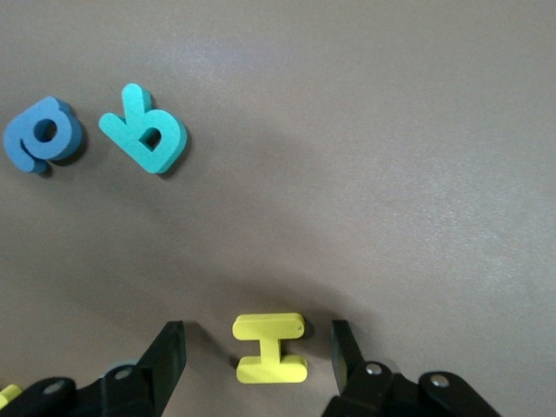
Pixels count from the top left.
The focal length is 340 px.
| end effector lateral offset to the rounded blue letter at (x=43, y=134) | 9.7 cm to the left |
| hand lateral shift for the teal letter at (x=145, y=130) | 4.7 cm to the left |
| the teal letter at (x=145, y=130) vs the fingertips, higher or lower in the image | higher |
